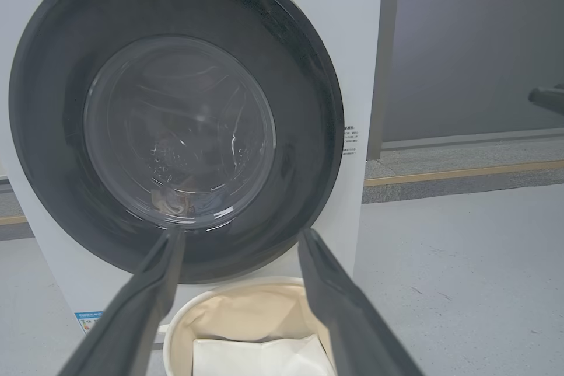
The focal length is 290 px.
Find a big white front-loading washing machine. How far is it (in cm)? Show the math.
Position in the image: (175, 110)
Opposite edges: (4, 165), (364, 165)
Span in pixels = 364 - 4 = 360 px
Physical span ≈ 58.9 cm
Depth = focal length · physical span / span in pixels = 290 · 58.9 / 360 = 47.4 cm
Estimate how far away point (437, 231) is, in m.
1.03
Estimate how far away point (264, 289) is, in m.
0.56
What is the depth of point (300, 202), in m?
0.46
